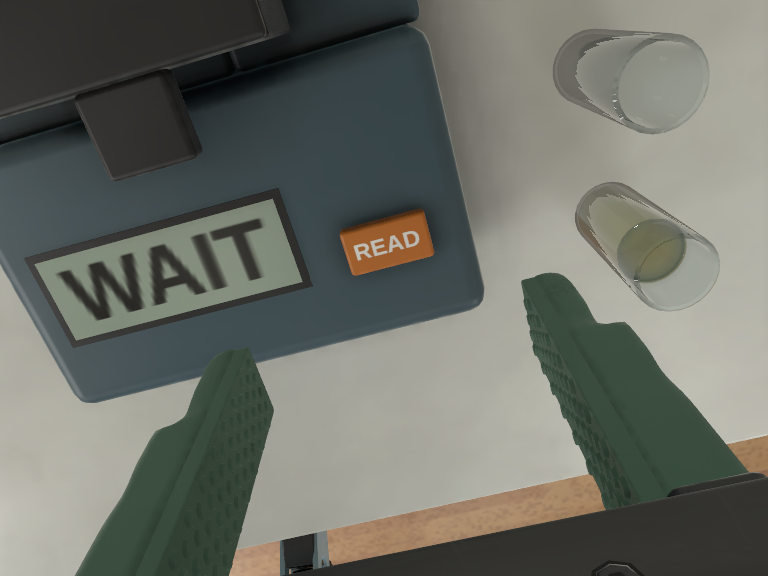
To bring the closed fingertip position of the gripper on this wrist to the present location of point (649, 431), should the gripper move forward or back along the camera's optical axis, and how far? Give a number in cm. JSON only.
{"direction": "back", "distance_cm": 6.5}

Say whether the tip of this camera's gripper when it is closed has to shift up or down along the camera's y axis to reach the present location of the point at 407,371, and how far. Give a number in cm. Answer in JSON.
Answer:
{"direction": "down", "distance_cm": 3.2}

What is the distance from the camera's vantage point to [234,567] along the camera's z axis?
1.576 m

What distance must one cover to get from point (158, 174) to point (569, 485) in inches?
57.41

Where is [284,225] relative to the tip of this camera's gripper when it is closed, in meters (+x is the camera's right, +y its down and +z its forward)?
(-0.039, -0.038, 0.074)

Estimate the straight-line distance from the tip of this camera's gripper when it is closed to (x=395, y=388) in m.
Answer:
0.197

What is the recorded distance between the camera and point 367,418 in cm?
35.2

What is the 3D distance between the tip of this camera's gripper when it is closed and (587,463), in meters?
0.058

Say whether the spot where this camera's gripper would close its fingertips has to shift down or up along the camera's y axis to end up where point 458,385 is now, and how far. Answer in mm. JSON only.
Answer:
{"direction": "down", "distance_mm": 40}

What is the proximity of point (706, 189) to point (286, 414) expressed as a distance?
25.1 cm

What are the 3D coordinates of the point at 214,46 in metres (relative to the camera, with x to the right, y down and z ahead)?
(-0.046, -0.066, 0.166)

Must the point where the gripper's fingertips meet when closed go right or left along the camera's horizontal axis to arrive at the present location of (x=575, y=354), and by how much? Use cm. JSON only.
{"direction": "right", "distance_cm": 3.3}

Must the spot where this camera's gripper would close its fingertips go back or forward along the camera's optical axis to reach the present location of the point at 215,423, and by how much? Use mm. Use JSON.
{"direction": "back", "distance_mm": 30}

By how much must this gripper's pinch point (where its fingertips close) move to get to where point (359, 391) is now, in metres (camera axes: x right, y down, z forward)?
(-0.016, 0.044, 0.193)

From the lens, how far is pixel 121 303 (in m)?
0.238

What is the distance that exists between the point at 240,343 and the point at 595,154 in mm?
186

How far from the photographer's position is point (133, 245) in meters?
0.228

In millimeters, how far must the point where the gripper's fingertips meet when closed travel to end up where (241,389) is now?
38

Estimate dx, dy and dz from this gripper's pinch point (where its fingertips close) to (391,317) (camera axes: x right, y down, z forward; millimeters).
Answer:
(1, -3, 90)

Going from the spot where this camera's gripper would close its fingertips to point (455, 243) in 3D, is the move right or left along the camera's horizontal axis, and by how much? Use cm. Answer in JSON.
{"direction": "right", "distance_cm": 2.5}
